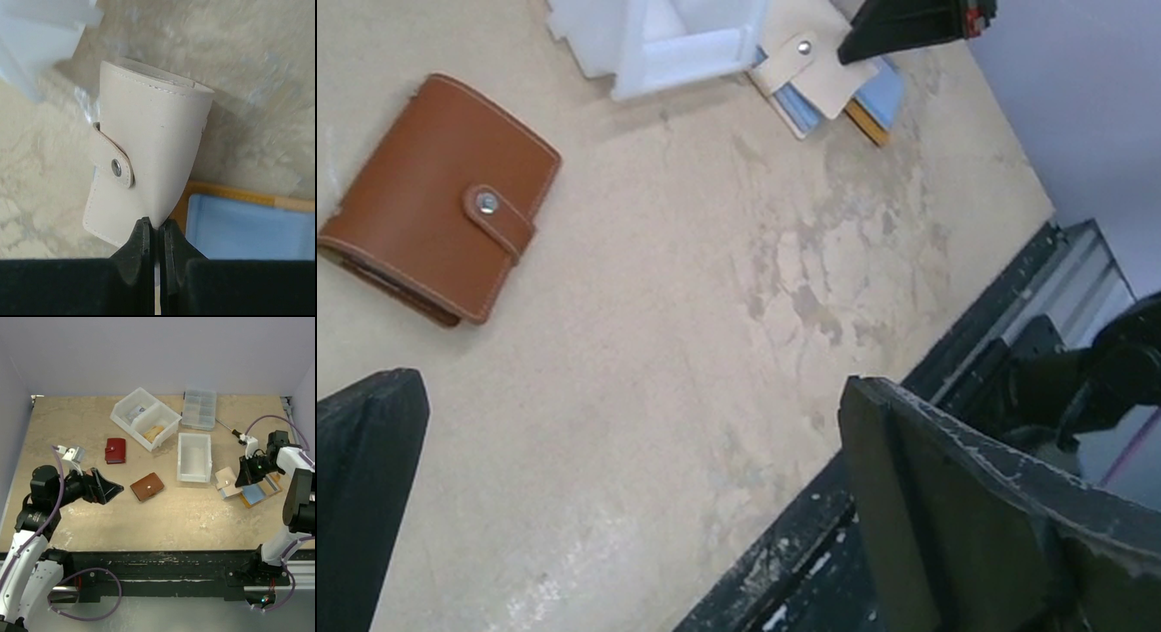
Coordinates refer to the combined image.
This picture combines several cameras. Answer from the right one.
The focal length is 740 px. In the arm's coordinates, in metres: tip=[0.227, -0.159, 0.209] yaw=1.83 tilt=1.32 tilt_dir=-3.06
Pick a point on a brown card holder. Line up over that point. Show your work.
Brown card holder: pixel (439, 197)
Where the gripper would land: (372, 495)
Offset right in the picture ≈ 0.003 m
Offset up in the picture ≈ 0.126 m
Picture right, in the arm's axes = (cos(yaw), sin(yaw)) = (cos(1.83), sin(1.83)) = (-0.256, 0.967)
Picture up, in the arm's axes = (-sin(yaw), cos(yaw)) = (-0.967, -0.256)
Move = offset right × picture right + offset up × picture up = 0.003 × (-0.256, 0.967) + 0.126 × (-0.967, -0.256) = (-0.123, -0.029) m
New position = tip + move = (0.227, -0.159) + (-0.123, -0.029) = (0.104, -0.188) m
Distance to move = √((-0.123)² + (-0.029)²) = 0.126 m
Lined up to begin with (within 0.02 m)? 0.126 ≥ 0.02, so no
